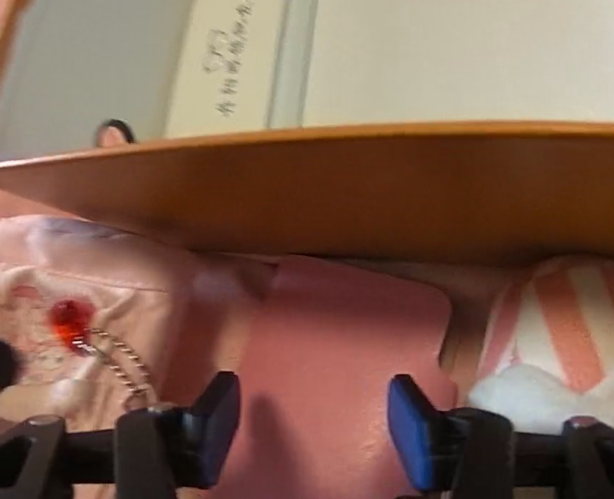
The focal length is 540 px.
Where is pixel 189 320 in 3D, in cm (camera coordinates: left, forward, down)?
(4.9, 21.9, 2.9)

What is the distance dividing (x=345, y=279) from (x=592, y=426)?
0.405 ft

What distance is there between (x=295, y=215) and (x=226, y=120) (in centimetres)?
8.4

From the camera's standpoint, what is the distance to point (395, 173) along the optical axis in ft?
0.341

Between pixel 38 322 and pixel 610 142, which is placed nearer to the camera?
pixel 610 142

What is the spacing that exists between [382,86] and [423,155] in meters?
0.135

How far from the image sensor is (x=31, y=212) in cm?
24.3

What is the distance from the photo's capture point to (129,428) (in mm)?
89

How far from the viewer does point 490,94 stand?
0.198 metres

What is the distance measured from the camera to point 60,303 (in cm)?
17.3

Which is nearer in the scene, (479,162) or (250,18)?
(479,162)

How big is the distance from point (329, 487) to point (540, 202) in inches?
4.96

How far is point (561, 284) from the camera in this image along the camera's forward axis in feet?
0.463

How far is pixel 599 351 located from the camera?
0.411 ft

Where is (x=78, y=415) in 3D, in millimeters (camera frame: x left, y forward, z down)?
(77, 164, 56)

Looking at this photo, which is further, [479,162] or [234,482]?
[234,482]

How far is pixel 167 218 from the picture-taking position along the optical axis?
17.2 centimetres

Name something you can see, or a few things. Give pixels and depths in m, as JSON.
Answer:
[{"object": "pink-and-white striped plush", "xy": [577, 340], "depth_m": 0.129}, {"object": "white box", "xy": [247, 31], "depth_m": 0.218}]
